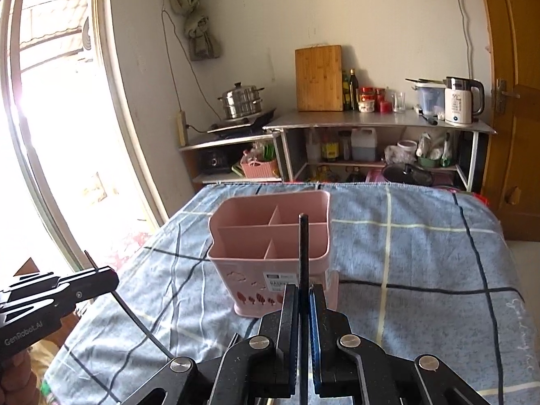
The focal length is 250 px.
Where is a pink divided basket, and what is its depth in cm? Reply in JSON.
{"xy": [251, 261], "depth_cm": 27.6}
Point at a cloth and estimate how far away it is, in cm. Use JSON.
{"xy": [415, 293], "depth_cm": 32.2}
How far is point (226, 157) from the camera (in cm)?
157.1
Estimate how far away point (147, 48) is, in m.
1.025
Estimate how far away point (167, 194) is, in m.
1.474
